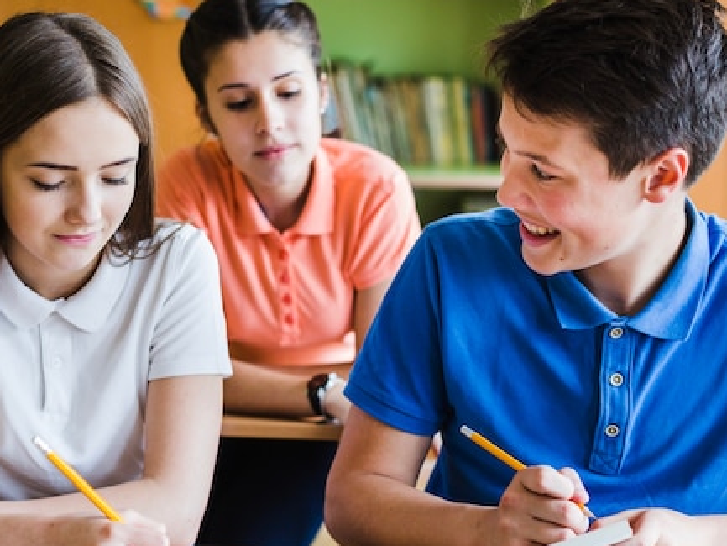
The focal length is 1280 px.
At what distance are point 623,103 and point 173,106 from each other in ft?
9.42

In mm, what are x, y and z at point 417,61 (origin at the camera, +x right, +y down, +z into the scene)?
(188, -740, 4492)

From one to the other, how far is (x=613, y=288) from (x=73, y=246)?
647 mm

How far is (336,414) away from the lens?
6.58 feet

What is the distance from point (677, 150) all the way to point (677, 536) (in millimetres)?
412

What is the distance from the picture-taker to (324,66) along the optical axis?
2.81 metres

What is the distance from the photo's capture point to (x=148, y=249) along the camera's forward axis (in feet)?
5.45

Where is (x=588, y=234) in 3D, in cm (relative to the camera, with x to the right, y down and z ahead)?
(24, -4, 139)

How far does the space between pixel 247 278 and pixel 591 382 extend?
107 cm

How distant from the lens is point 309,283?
7.89 ft

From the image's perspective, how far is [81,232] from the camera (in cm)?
154

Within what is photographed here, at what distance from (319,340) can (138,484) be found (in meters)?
0.99

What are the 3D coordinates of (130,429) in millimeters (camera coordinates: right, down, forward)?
(-295, 197, 1617)

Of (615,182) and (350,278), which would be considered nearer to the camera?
(615,182)

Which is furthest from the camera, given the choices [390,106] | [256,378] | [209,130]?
[390,106]

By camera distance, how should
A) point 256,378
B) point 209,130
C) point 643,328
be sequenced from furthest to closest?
point 209,130 > point 256,378 > point 643,328

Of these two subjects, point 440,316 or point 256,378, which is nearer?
point 440,316

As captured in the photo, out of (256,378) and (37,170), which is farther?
(256,378)

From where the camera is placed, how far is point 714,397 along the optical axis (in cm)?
143

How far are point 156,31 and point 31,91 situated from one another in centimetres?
259

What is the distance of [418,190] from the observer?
4.51 metres

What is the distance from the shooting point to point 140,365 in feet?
5.29

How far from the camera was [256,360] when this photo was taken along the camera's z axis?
2.43 metres
